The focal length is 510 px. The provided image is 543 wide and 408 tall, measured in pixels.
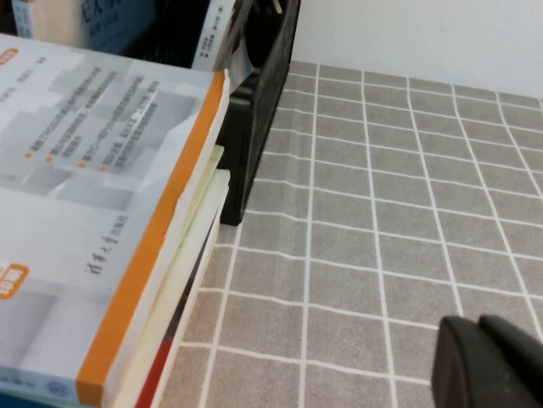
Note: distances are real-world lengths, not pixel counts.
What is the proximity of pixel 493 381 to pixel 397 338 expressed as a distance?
0.225 meters

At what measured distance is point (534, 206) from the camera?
1.380 ft

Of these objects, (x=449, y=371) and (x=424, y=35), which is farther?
(x=424, y=35)

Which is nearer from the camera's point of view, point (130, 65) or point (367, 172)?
point (130, 65)

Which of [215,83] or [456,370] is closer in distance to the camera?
[456,370]

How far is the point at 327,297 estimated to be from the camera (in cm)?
31.8

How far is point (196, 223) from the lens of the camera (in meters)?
0.277

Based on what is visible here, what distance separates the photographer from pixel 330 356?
0.940ft

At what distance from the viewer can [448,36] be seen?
52.4 cm

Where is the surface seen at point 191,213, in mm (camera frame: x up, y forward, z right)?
(1, 273, -42)

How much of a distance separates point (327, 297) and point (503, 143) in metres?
0.276

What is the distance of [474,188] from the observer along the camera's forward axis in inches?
16.85

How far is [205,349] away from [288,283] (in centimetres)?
7.0

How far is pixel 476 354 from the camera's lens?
95 millimetres

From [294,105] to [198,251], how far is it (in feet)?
0.840

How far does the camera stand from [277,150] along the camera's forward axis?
42.8 centimetres

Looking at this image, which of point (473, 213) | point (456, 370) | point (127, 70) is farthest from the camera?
point (473, 213)

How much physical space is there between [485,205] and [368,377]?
0.202 metres

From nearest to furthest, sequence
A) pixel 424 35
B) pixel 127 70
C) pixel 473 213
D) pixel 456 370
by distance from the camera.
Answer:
pixel 456 370 → pixel 127 70 → pixel 473 213 → pixel 424 35

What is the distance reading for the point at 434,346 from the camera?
30.2 centimetres

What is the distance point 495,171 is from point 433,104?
107 millimetres

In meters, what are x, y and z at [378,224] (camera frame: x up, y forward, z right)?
(-0.007, 0.376, 0.080)

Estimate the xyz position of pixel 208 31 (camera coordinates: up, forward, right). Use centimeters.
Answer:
(11.1, 31.2, -3.7)
